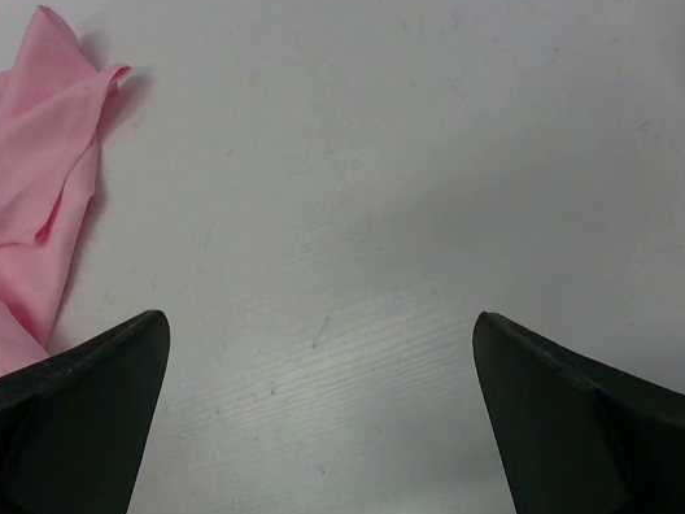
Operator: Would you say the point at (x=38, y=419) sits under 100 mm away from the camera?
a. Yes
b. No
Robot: a
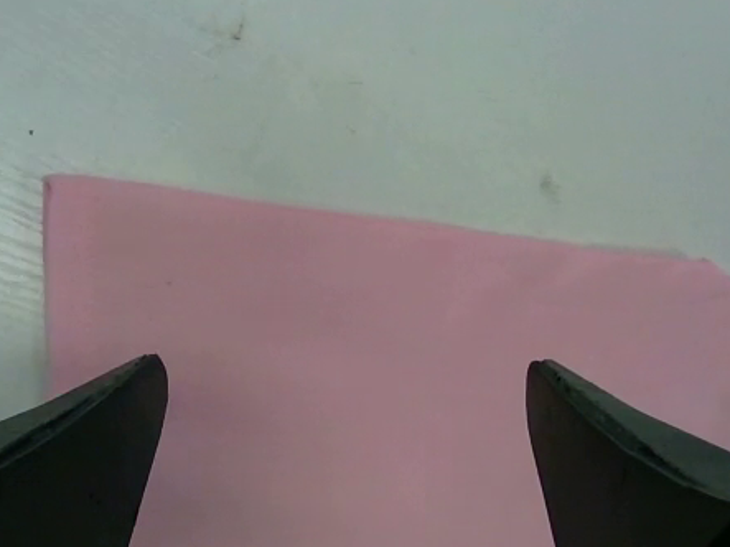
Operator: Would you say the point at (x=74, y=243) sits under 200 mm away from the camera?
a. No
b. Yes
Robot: a
